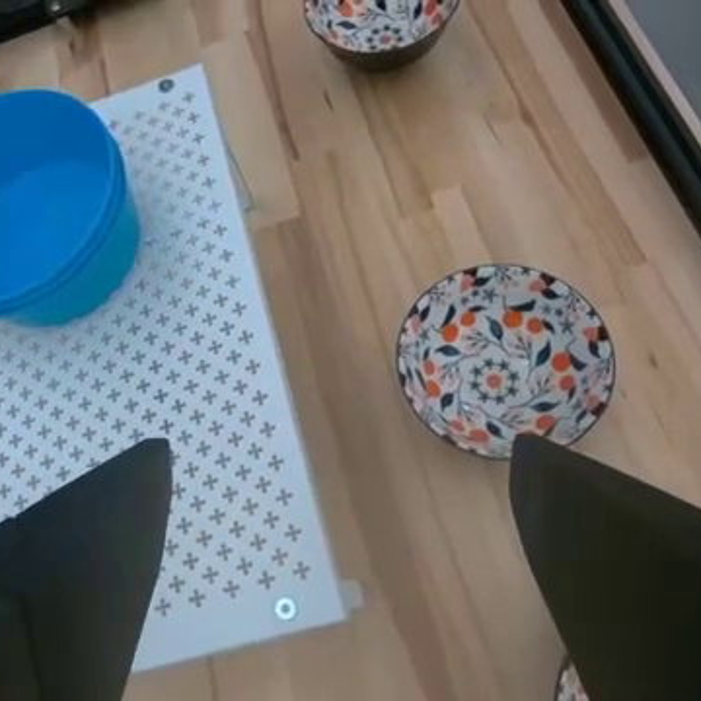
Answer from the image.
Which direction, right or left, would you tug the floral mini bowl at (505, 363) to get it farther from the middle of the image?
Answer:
right
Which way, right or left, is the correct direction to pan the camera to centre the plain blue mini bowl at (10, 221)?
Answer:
left
